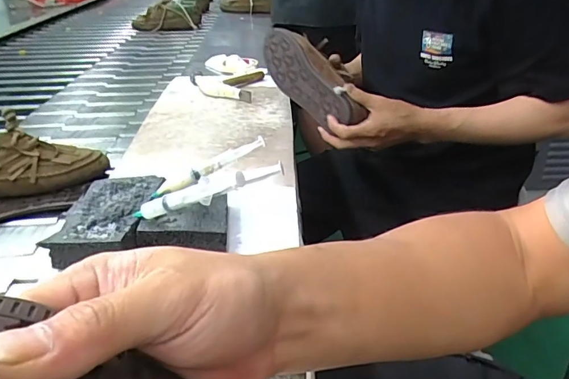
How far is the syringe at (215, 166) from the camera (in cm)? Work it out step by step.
Opposite edges: (151, 195), (264, 140)
Physical size parallel to the image plane ≈ 14.6 cm
Size in pixels = sqrt((264 - 151)^2 + (195 - 140)^2) = 126 px
Focal length ≈ 450 px
Distance from the camera = focal length * physical size / size in pixels = 450 * 14.6 / 126 = 52.1 cm
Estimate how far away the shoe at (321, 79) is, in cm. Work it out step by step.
Opposite edges: (267, 33), (357, 124)
Physical size parallel to the image plane ≈ 21.9 cm
Size in pixels = sqrt((357 - 267)^2 + (124 - 33)^2) = 128 px
Distance from the camera = focal length * physical size / size in pixels = 450 * 21.9 / 128 = 77.0 cm
